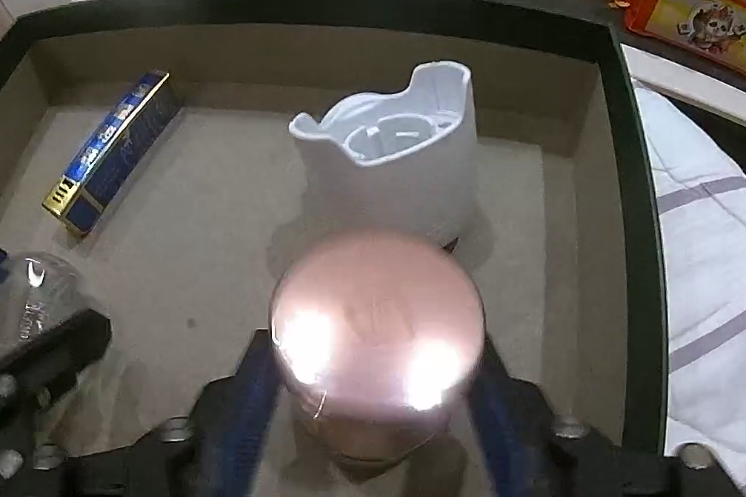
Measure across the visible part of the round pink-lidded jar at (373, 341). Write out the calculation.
Physical size ≈ 4.5 cm
Edge pixels: (294, 398), (467, 275)
Size in the image = √((467 − 294)² + (398 − 275)²) = 212 px
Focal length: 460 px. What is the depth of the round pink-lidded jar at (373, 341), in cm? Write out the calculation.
Distance = focal length × physical size ÷ size in the image = 460 × 4.5 ÷ 212 = 9.8 cm
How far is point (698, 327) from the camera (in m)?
0.14
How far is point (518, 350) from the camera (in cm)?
14.2
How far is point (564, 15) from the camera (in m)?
0.14
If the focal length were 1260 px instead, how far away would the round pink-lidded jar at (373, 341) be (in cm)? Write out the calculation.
Distance = focal length × physical size ÷ size in the image = 1260 × 4.5 ÷ 212 = 26.7 cm
